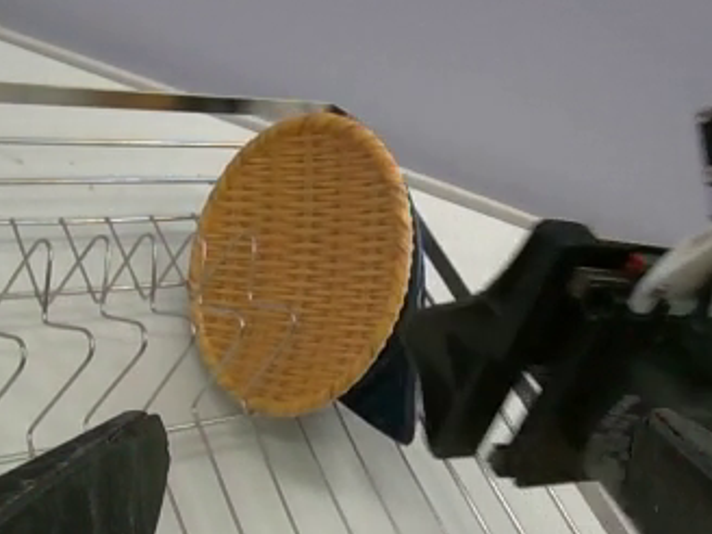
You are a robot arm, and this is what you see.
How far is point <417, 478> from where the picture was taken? About 0.539 m from the camera.
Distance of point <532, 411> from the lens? 0.285 m from the camera.
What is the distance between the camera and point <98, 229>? 0.596 m.
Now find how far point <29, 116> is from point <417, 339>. Just about 0.426 m.
